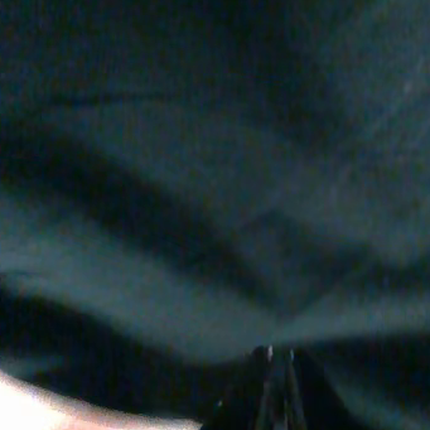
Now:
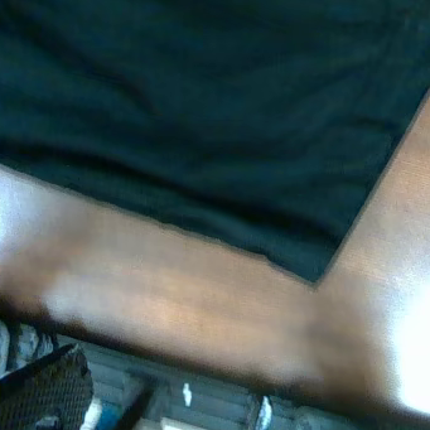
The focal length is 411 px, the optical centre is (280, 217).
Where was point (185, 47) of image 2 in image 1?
[158, 141]
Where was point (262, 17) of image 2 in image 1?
[295, 30]
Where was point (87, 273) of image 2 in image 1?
out of view
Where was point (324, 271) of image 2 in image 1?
out of view
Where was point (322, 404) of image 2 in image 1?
out of view
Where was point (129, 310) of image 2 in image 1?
out of view
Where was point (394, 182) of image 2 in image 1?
out of view
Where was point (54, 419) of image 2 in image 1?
on the gripper
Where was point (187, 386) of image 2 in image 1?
out of view
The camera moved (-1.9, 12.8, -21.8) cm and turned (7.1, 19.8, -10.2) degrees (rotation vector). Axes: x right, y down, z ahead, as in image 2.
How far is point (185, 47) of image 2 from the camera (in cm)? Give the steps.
Same point in image 1: (158, 141)
Lens distortion: small
Without the rotation = (158, 141) rotated by (-7.1, -19.8, 10.2) degrees = (-2, 147)
Shift in x = -2 - 185 = -187 px
Pixels from centre = -2 - 280 = -282 px
Depth = (focal length * move right - pixels from centre * move ahead) / shift = (411 * (-1.9) - (-282) * (-21.8)) / (-187) = (-780.9 - 6147.6) / (-187) = -6928.5 / (-187) = 37.1 cm
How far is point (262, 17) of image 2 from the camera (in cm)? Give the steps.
Same point in image 1: (295, 30)
Lens distortion: small
Without the rotation = (295, 30) rotated by (-7.1, -19.8, 10.2) degrees = (181, 76)
Shift in x = 181 - 262 = -81 px
Pixels from centre = 181 - 280 = -99 px
Depth = (focal length * move right - pixels from centre * move ahead) / shift = (411 * (-1.9) - (-99) * (-21.8)) / (-81) = (-780.9 - 2158.2) / (-81) = -2939.1 / (-81) = 36.3 cm
